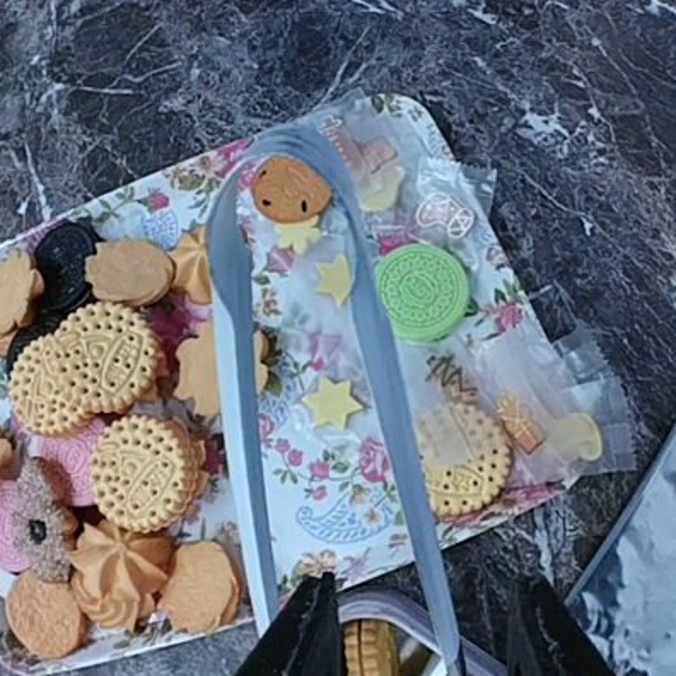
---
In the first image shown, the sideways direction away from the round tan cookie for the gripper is right.
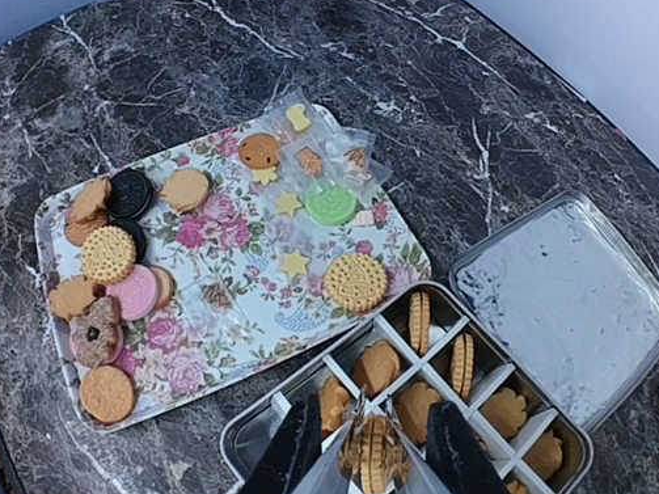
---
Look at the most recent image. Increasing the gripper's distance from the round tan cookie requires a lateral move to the right.
